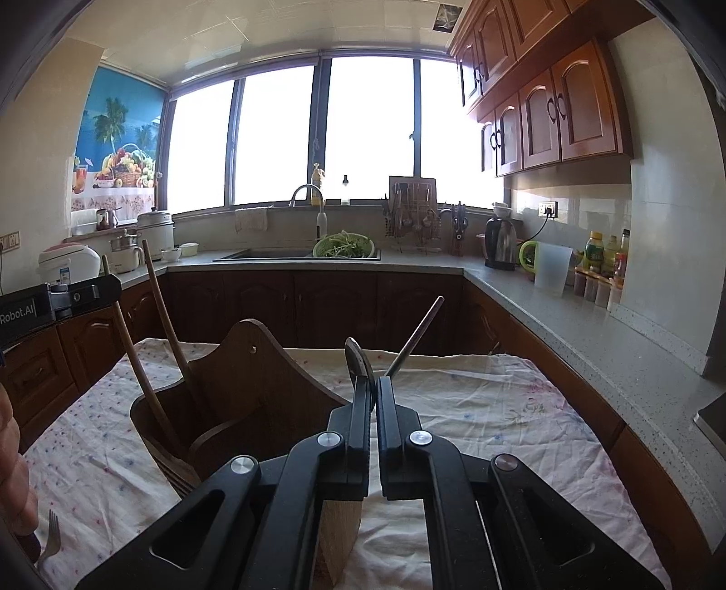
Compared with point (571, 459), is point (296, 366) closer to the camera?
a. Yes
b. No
a. Yes
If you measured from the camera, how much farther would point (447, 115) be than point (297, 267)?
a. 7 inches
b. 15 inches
b. 15 inches
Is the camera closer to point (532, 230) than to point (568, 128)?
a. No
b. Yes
a. No
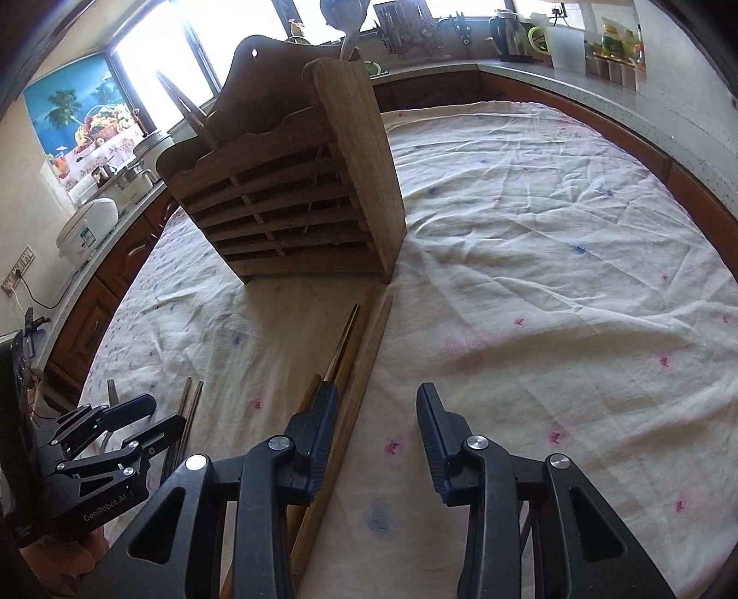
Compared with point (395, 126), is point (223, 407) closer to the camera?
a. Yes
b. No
a. Yes
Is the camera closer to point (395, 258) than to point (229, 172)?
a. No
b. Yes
a. No
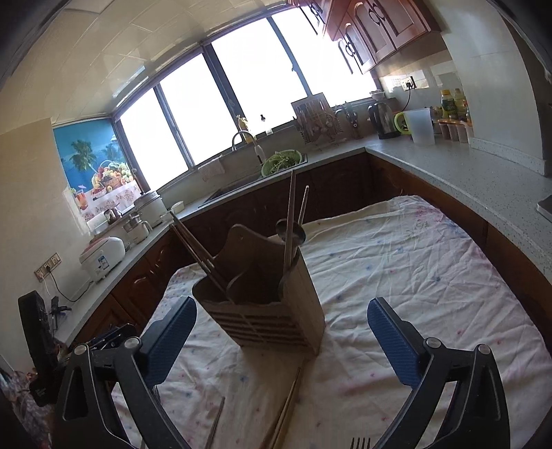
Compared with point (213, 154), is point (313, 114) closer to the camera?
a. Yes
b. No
a. Yes
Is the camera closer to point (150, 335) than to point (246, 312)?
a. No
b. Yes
b. Yes
